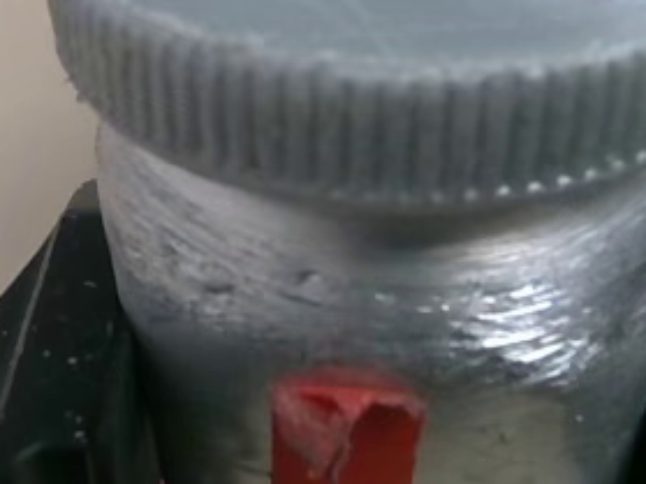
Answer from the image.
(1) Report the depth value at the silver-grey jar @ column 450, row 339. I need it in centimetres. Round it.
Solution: 6 centimetres
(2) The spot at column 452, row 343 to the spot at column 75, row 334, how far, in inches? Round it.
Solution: 1 inch
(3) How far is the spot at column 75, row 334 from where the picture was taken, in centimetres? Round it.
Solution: 7 centimetres
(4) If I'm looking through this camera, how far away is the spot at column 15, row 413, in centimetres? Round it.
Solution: 6 centimetres
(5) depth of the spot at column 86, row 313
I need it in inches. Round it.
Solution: 3 inches
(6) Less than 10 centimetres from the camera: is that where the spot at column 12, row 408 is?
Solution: yes
